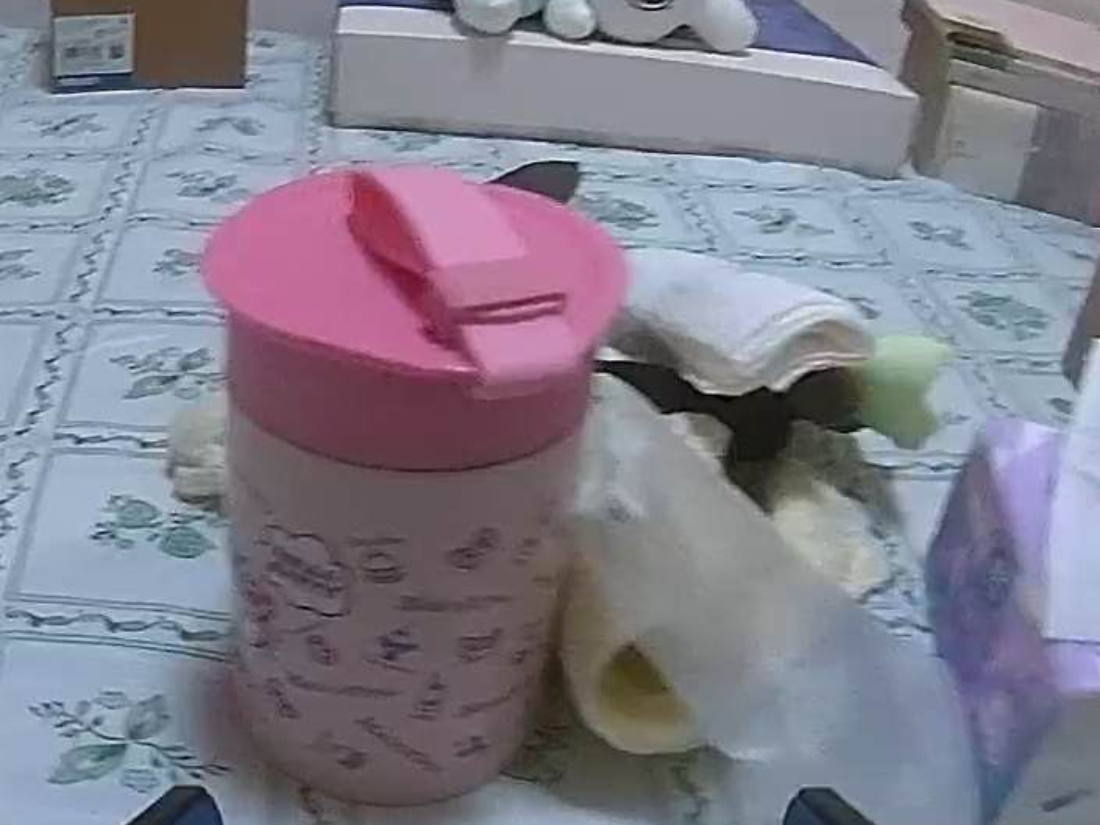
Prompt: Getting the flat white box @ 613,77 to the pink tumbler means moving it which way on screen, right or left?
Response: left

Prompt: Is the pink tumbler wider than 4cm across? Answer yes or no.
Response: yes

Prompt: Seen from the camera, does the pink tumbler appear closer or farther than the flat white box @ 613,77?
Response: closer

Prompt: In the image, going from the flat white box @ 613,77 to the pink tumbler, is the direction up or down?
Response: down

